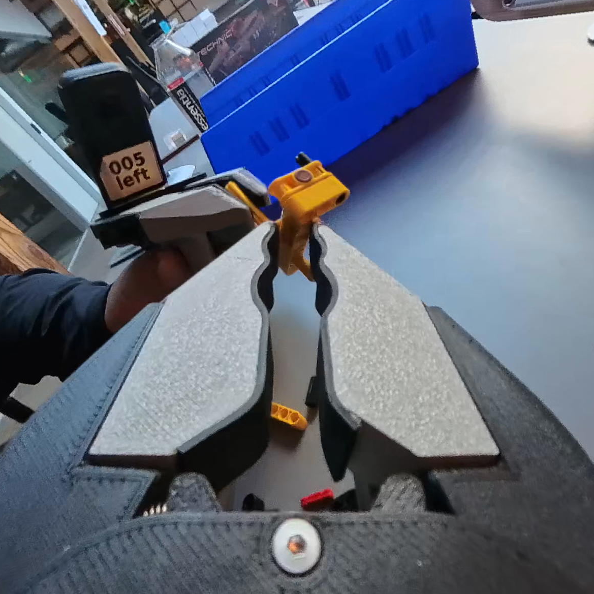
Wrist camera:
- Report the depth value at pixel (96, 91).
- Approx. 240 mm
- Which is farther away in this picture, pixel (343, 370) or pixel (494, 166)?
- Pixel (494, 166)
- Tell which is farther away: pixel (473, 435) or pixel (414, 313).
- Pixel (414, 313)
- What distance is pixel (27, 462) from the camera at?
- Approx. 65 mm
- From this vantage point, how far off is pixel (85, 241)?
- Approx. 4308 mm
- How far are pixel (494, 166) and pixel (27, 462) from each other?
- Approx. 306 mm
